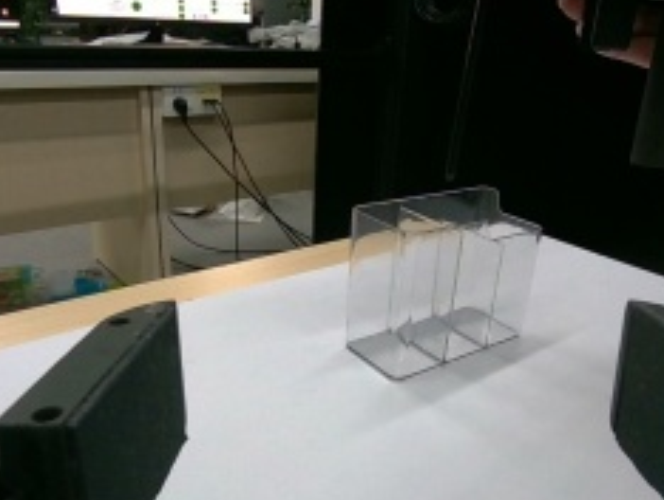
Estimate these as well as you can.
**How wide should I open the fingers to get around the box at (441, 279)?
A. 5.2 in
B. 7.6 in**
A. 5.2 in

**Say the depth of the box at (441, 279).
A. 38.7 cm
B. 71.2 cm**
A. 38.7 cm

